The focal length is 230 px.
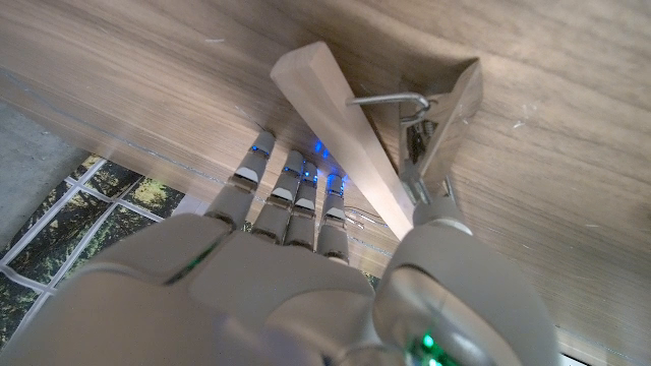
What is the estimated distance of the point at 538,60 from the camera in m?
0.068

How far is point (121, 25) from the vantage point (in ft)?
0.363
